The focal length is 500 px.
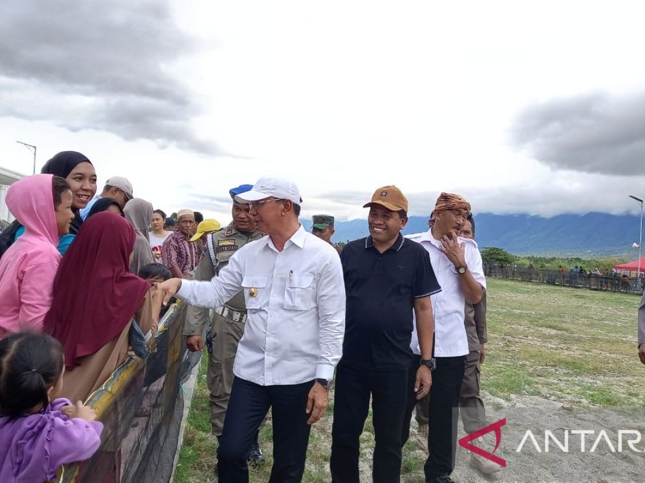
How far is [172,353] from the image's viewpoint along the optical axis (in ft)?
12.5

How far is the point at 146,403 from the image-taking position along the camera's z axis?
2.77 m

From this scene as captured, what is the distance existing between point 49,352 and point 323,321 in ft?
4.44

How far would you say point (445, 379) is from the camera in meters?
3.56

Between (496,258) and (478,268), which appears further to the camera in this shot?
(496,258)

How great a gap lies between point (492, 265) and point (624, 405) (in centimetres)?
3667

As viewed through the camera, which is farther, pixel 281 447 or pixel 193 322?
pixel 193 322

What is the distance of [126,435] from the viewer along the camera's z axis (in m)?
2.36

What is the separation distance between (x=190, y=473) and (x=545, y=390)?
486 centimetres

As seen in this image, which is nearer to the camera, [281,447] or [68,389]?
[68,389]

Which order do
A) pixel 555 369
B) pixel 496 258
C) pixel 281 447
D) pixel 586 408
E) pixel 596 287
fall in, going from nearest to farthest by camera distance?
1. pixel 281 447
2. pixel 586 408
3. pixel 555 369
4. pixel 596 287
5. pixel 496 258

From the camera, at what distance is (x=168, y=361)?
138 inches

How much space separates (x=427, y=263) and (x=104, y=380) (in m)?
2.03

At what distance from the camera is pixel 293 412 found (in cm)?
267

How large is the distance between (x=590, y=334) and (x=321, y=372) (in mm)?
11610

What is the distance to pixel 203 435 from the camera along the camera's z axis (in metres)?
4.40

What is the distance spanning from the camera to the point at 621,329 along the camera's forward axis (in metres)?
13.2

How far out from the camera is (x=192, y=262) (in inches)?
237

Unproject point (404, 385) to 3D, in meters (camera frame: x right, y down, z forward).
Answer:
(0.51, 0.91, 3.11)

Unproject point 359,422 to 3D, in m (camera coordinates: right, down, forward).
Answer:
(0.24, 1.15, 3.15)

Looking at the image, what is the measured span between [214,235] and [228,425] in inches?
68.5

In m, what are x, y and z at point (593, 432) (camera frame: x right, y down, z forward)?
(2.74, 1.93, 5.00)

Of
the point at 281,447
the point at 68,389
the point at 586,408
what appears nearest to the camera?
the point at 68,389
